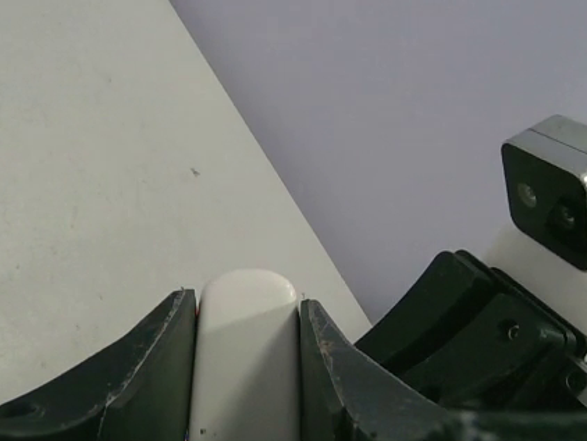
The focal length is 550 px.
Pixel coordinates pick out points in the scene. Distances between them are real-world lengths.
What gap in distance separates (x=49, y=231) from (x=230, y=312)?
0.357 m

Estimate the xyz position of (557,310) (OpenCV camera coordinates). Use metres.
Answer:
(0.091, 0.031, 0.192)

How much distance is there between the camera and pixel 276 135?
2.757 feet

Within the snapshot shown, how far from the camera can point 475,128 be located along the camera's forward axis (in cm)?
72.4

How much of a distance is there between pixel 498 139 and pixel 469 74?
91 mm

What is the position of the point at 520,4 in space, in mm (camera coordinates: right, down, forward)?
(271, -257, 676)

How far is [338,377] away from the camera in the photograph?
0.088m

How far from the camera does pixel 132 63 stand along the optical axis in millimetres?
667

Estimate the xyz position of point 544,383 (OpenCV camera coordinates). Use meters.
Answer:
(0.080, 0.052, 0.175)

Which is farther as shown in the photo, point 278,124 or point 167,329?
point 278,124

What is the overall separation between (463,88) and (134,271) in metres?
0.480

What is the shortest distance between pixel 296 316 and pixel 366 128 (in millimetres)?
668

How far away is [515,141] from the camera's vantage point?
0.194m

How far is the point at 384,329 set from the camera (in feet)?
0.672

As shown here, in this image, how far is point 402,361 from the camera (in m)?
0.196

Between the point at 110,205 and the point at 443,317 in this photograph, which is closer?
the point at 443,317

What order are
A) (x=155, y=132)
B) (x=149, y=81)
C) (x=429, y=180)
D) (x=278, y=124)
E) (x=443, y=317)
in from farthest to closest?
(x=278, y=124)
(x=429, y=180)
(x=149, y=81)
(x=155, y=132)
(x=443, y=317)

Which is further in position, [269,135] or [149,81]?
[269,135]

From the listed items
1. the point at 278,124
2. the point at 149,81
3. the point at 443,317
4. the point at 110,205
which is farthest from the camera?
the point at 278,124

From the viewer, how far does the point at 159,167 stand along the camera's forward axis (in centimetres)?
60.0

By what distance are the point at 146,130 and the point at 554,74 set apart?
48.7cm

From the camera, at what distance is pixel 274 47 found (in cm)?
81.4

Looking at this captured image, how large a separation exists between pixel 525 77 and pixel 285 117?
32.7cm
